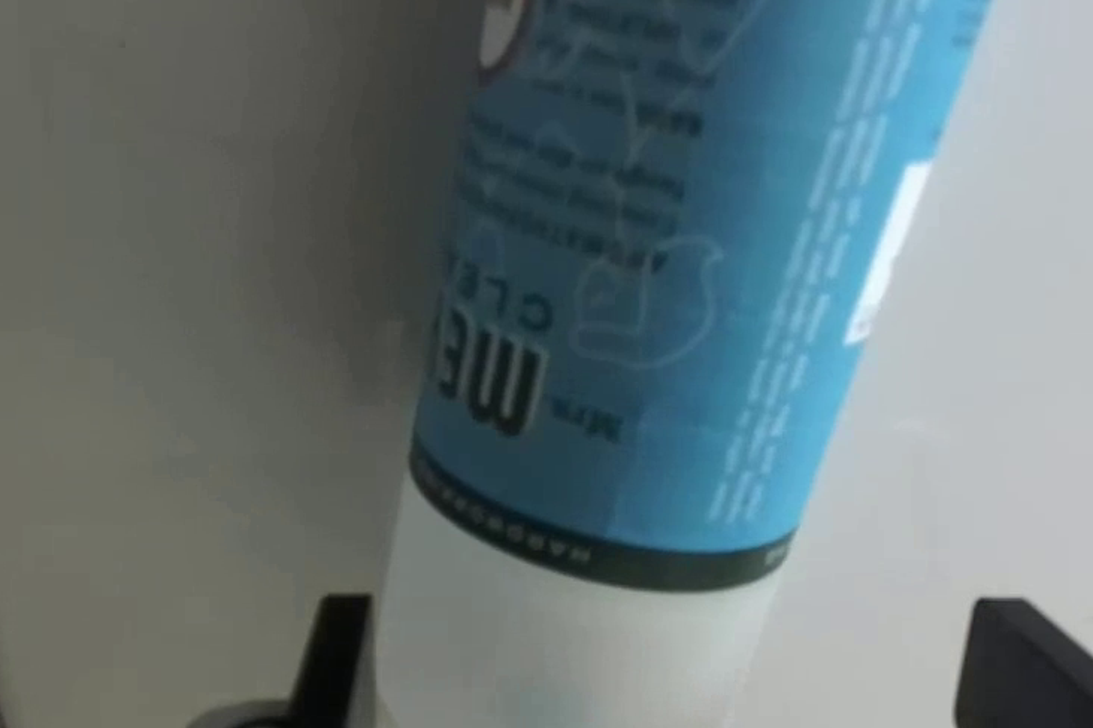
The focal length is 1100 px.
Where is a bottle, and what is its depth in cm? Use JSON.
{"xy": [710, 112], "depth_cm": 12.3}
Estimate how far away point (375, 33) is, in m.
0.169
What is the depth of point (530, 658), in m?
0.161
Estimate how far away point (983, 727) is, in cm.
15.3
